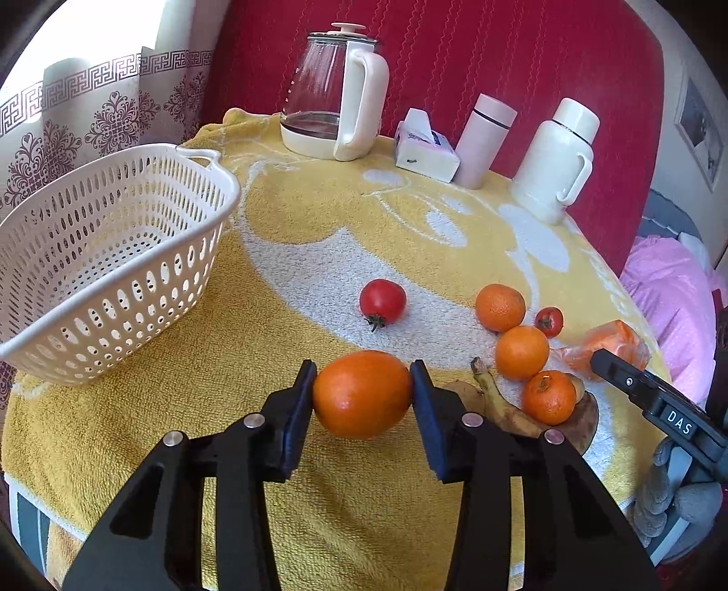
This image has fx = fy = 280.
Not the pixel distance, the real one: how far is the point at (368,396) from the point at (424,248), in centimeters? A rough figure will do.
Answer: about 19cm
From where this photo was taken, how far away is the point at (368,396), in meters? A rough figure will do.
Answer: about 0.10m
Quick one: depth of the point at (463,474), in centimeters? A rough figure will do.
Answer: about 6cm
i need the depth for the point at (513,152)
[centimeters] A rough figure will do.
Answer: about 70cm
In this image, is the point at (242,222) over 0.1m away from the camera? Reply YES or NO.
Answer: YES
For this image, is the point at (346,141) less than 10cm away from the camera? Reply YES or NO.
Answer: NO
